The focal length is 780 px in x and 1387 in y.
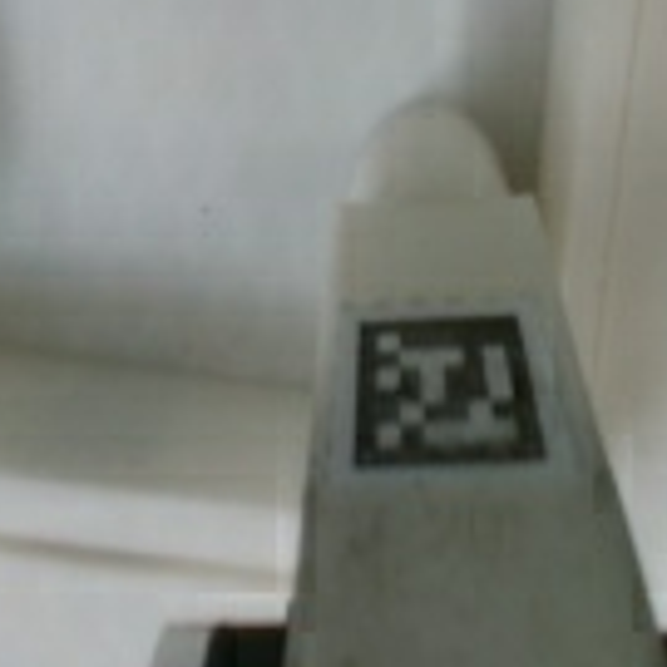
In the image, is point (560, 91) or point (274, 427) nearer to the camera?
point (560, 91)

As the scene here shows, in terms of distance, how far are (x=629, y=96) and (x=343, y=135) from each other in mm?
55

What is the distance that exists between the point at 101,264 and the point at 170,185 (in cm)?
1.7

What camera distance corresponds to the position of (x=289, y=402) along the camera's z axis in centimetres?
15.9

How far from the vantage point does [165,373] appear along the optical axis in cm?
16.3

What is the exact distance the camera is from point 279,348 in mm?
162

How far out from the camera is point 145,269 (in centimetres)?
16.0

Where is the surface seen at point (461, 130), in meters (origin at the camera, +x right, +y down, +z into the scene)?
(0.024, -0.021, 0.141)

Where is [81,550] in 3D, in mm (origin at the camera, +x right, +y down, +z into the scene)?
(-45, 22, 148)

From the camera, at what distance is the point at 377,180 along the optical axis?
14.2 cm

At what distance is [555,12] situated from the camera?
140 mm

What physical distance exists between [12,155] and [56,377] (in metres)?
0.026

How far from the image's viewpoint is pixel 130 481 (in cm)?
14.5

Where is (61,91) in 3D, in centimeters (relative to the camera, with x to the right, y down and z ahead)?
(-5.1, -2.6, 15.2)

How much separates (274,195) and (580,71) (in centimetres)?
6.2

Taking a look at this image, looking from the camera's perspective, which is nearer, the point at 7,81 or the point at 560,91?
the point at 560,91

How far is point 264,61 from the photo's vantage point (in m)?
0.147

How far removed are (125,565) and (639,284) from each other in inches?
3.73

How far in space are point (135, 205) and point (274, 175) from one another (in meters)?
0.027

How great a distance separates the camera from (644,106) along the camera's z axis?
4.58 inches
